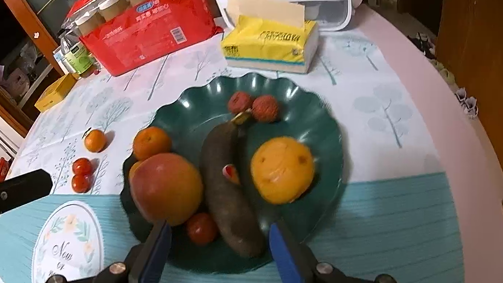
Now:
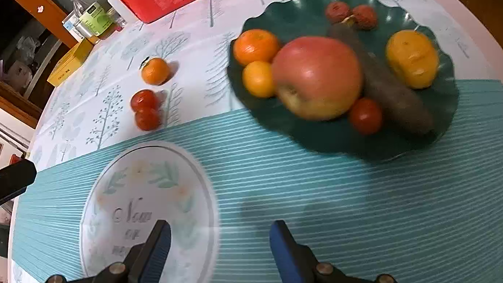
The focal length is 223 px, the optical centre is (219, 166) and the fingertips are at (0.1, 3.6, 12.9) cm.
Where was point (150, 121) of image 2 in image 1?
[82, 186]
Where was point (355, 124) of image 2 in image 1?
[190, 234]
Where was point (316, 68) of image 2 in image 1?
[154, 191]
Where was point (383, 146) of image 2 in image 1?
[215, 257]
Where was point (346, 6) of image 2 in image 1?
[246, 98]
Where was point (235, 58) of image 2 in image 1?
[134, 151]
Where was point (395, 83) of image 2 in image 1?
[227, 206]
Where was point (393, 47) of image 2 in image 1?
[254, 161]
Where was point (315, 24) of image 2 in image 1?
[220, 114]
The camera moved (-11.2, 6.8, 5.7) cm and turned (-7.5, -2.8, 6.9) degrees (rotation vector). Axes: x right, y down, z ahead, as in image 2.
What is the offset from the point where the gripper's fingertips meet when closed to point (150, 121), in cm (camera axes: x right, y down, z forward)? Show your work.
Same point in image 1: (82, 186)
Lens distortion: too large to triangulate
Estimated depth ≈ 23.9 cm
Right of the camera ≈ -7.8 cm
Down from the camera ≈ -5.1 cm
From the fingertips = (right, down, depth) - fingertips = (-7.8, -5.1, 23.9) - (0.1, 3.6, 12.9) = (-7.9, -8.7, 11.0) cm
Is that point where the fingertips would close? no
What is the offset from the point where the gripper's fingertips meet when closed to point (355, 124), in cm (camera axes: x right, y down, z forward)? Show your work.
Same point in image 1: (190, 234)
Lens distortion: too large to triangulate
Estimated depth ≈ 14.0 cm
Right of the camera ≈ 10.0 cm
Down from the camera ≈ -3.1 cm
From the fingertips = (right, down, depth) - fingertips = (10.0, -3.1, 14.0) - (0.1, 3.6, 12.9) = (9.9, -6.7, 1.1) cm
Is that point where the fingertips would close? no
